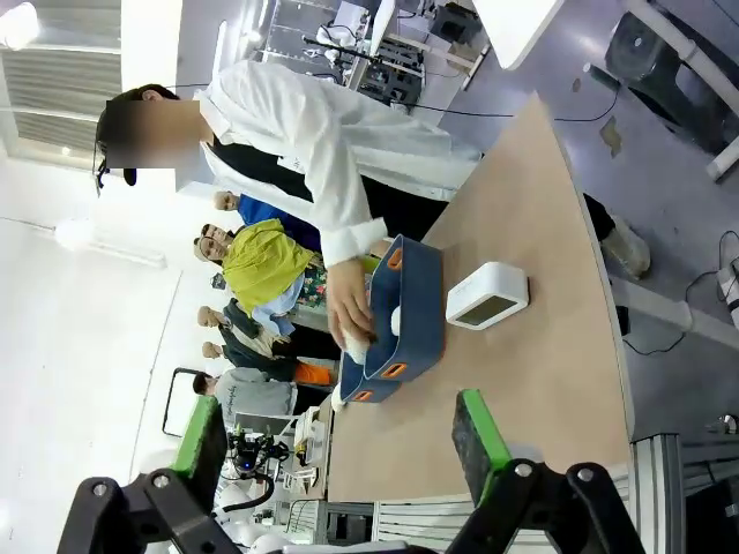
what is distance of pixel (116,352) to the camera
The camera is 4.60m from pixel (116,352).
What is the distance between the camera and pixel (118,450)?
4.06m from the camera.
Not the pixel distance, the real one: how far is pixel (147,244) from pixel (423,462)?
That's roughly 5.57m.
Can you tell how far pixel (325,471) is from the camera?
Maybe 2.02m.
